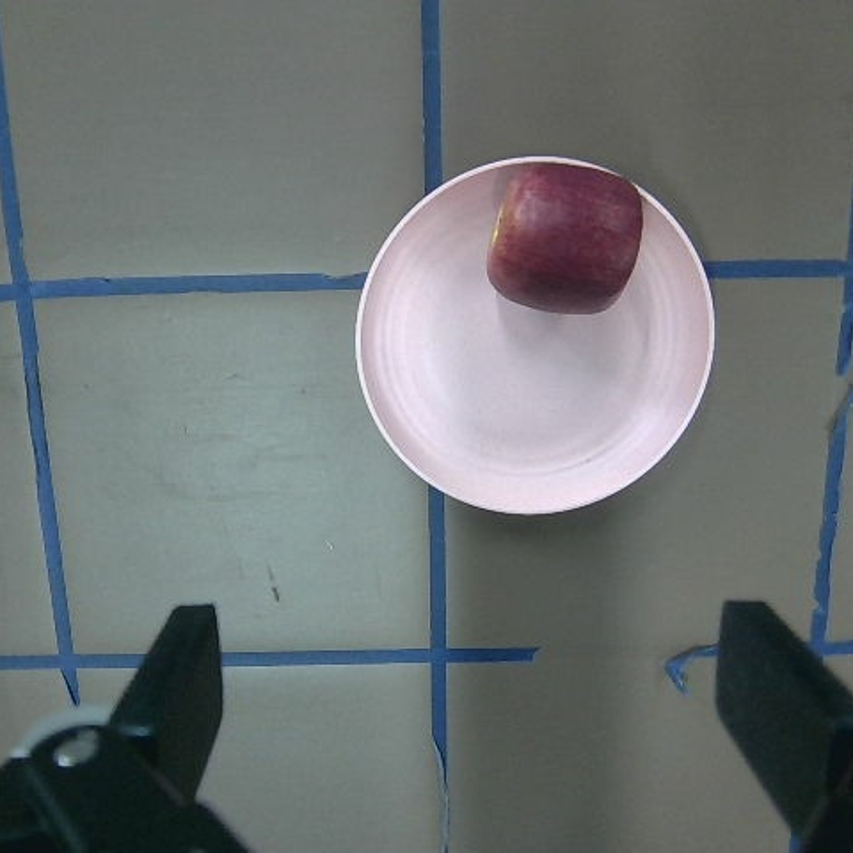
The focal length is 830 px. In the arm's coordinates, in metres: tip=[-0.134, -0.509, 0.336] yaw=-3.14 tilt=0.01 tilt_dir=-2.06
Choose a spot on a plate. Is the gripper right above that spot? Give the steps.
Plate: pixel (535, 409)
Where the gripper would land: (436, 379)
Error right in the picture ≈ 0.058 m
Error up in the picture ≈ -0.019 m
Picture right, in the arm's axes = (cos(yaw), sin(yaw)) = (cos(-3.14), sin(-3.14)) = (-1.000, -0.002)
Picture up, in the arm's axes = (-sin(yaw), cos(yaw)) = (0.002, -1.000)
Move = error right * picture right + error up * picture up = 0.058 * (-1.000, -0.002) + (-0.019) * (0.002, -1.000) = (-0.058, 0.019) m
Target = tip + move = (-0.134, -0.509) + (-0.058, 0.019) = (-0.192, -0.490) m
Distance to move = sqrt((-0.058)^2 + 0.019^2) = 0.061 m
Lined up (within 0.02 m)? 0.061 >= 0.02, so no
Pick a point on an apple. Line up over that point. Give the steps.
Apple: pixel (564, 239)
Where the gripper would land: (436, 379)
Error right in the picture ≈ 0.060 m
Error up in the picture ≈ 0.078 m
Picture right, in the arm's axes = (cos(yaw), sin(yaw)) = (cos(-3.14), sin(-3.14)) = (-1.000, -0.002)
Picture up, in the arm's axes = (-sin(yaw), cos(yaw)) = (0.002, -1.000)
Move = error right * picture right + error up * picture up = 0.060 * (-1.000, -0.002) + 0.078 * (0.002, -1.000) = (-0.060, -0.078) m
Target = tip + move = (-0.134, -0.509) + (-0.060, -0.078) = (-0.194, -0.587) m
Distance to move = sqrt((-0.060)^2 + (-0.078)^2) = 0.098 m
Already lined up (within 0.02 m)? 0.098 >= 0.02, so no
